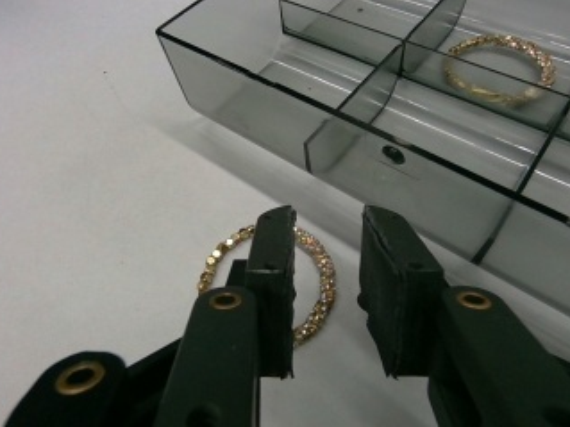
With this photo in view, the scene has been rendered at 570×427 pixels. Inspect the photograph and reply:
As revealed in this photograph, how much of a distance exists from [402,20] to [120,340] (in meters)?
0.183

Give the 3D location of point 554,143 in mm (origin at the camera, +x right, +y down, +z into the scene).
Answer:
(94, -24, 132)

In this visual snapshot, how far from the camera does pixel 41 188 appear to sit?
0.518 feet

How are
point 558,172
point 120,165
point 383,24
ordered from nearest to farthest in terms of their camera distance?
point 558,172 < point 120,165 < point 383,24

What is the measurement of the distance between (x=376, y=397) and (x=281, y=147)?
0.269ft

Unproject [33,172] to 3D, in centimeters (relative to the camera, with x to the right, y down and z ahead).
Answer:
(-10.5, -1.7, 16.4)

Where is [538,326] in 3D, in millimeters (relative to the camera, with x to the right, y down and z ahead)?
(72, 32, 107)

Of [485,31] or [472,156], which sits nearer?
[472,156]

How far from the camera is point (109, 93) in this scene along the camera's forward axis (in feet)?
0.610

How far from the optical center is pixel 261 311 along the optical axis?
2.74 inches

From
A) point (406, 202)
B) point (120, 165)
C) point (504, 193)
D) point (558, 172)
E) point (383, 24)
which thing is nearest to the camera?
point (504, 193)

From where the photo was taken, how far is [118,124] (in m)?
0.174

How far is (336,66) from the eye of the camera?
0.170m

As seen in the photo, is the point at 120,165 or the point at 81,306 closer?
the point at 81,306

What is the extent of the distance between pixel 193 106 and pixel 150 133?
28 mm

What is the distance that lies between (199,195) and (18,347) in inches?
2.93

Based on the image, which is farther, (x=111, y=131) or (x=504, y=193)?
(x=111, y=131)

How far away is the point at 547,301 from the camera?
101 mm

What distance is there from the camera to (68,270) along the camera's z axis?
5.33 inches

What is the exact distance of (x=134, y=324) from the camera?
4.81 inches

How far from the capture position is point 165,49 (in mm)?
131

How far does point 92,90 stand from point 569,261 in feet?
0.660

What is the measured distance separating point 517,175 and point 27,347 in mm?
169
